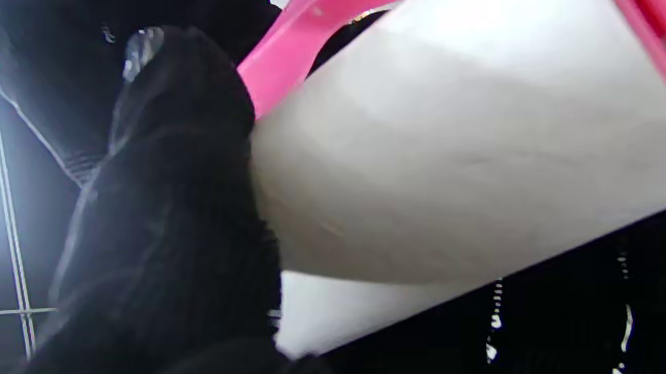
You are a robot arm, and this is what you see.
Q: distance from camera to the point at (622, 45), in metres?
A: 0.070 metres
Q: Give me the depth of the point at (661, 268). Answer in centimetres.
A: 10.3 centimetres
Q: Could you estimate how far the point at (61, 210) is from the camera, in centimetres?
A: 347.8 centimetres
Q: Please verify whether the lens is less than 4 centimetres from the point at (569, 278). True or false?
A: False
